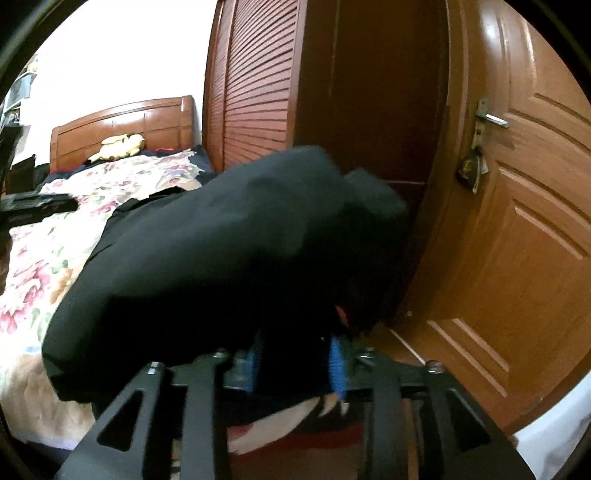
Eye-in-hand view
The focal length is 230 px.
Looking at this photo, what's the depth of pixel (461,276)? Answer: approx. 62.0 centimeters
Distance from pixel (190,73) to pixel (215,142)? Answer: approx. 107.2 centimeters
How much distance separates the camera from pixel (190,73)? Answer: approx. 137.5 centimeters
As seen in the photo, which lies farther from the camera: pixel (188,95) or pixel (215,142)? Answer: pixel (188,95)
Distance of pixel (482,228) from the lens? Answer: approx. 52.7 centimeters
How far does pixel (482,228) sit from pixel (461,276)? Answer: approx. 18.2 centimeters
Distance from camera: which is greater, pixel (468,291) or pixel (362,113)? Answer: pixel (468,291)
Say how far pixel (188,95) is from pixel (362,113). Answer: approx. 177.2 centimeters
